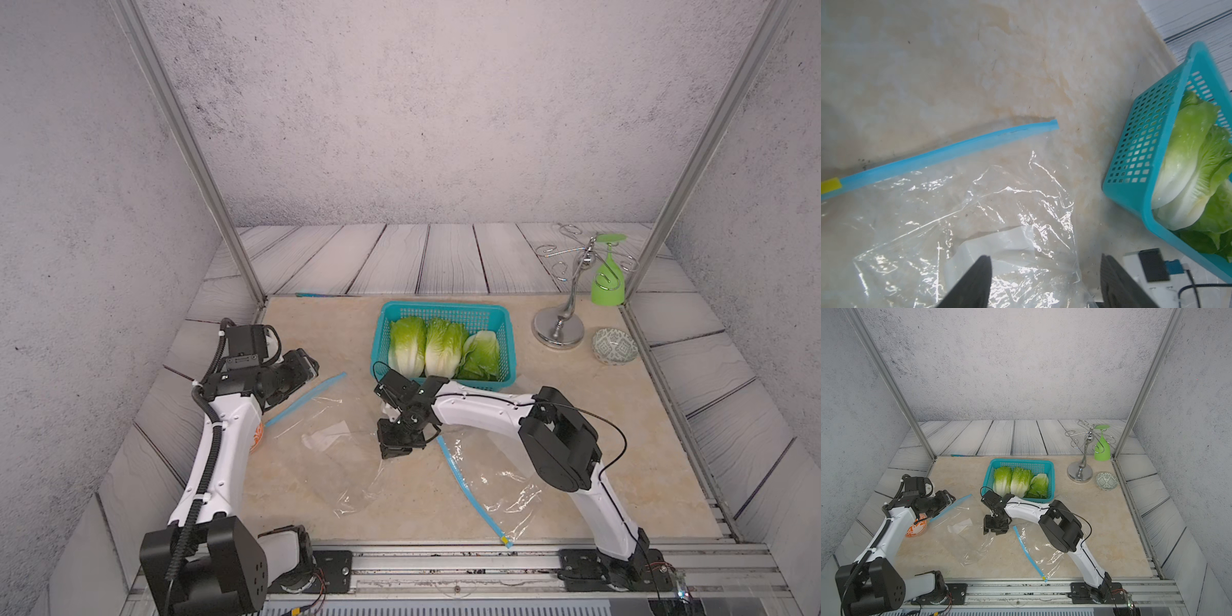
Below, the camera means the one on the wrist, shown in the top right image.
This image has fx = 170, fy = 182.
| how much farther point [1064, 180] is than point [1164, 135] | 0.06 m |
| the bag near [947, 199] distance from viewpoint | 0.19 m |
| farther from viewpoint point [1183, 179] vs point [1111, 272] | Point [1183, 179] |
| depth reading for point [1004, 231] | 0.22 m |
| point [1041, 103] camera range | 0.24 m |
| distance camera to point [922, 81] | 0.19 m |
